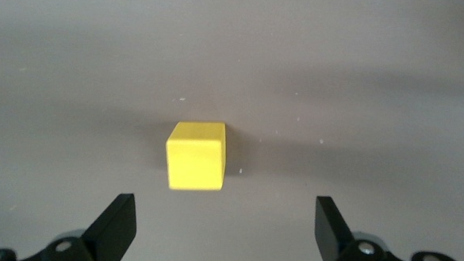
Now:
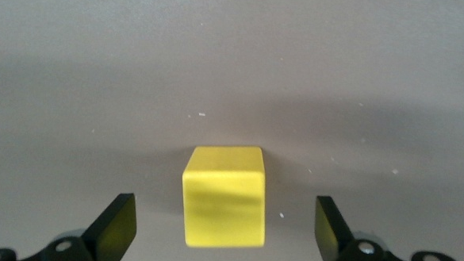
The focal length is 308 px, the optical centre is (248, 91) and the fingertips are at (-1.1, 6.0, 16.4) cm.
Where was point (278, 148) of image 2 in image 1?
[237, 124]
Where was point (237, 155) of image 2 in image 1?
[207, 128]
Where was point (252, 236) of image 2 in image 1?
[214, 182]
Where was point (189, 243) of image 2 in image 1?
[171, 186]
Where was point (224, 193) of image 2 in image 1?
[195, 154]
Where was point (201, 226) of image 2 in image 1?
[179, 176]
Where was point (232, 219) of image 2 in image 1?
[200, 171]
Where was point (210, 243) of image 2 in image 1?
[185, 186]
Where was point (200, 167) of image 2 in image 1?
[179, 136]
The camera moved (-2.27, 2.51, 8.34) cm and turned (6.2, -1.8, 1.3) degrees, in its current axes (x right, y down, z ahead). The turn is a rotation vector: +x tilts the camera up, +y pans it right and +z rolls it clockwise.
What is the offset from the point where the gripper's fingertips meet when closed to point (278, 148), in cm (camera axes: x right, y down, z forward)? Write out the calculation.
Same point in image 1: (237, 124)
Lens distortion: small
Corrected for the turn = (237, 124) rotated by (-6.2, 1.8, -1.3) degrees = (248, 158)
Shift in x = 248 - 278 = -30 px
Pixels from centre = 248 - 248 = 0 px
Depth = (focal length * move right - pixels from centre * move ahead) / shift = (308 * (-2.27) - 0 * 8.34) / (-30) = (-699.16 - 0) / (-30) = -699.16 / (-30) = 23.3 cm
Right of the camera = (x - centre x) * depth / focal length = (278 - 248) * 23.3 / 308 = 2.3 cm
Down from the camera = (y - centre y) * depth / focal length = (148 - 91) * 23.3 / 308 = 4.3 cm
Offset = (right, down, depth) - fingertips = (2.3, 4.3, 23.3) - (-1.1, 6.0, 16.4) = (3.4, -1.7, 6.9) cm
If I closed now, would that point be between the fingertips? no
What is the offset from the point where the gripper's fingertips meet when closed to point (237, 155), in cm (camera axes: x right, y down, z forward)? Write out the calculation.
Same point in image 1: (207, 128)
Lens distortion: small
Corrected for the turn = (207, 128) rotated by (-6.2, 1.8, -1.3) degrees = (217, 163)
Shift in x = 217 - 237 = -20 px
Pixels from centre = 217 - 248 = -31 px
Depth = (focal length * move right - pixels from centre * move ahead) / shift = (308 * (-2.27) - (-31) * 8.34) / (-20) = (-699.16 - (-258.54)) / (-20) = -440.62 / (-20) = 22.0 cm
Right of the camera = (x - centre x) * depth / focal length = (237 - 248) * 22.0 / 308 = -0.8 cm
Down from the camera = (y - centre y) * depth / focal length = (155 - 91) * 22.0 / 308 = 4.6 cm
Offset = (right, down, depth) - fingertips = (-0.8, 4.6, 22.0) - (-1.1, 6.0, 16.4) = (0.3, -1.4, 5.6) cm
If I closed now, would that point be between the fingertips? no
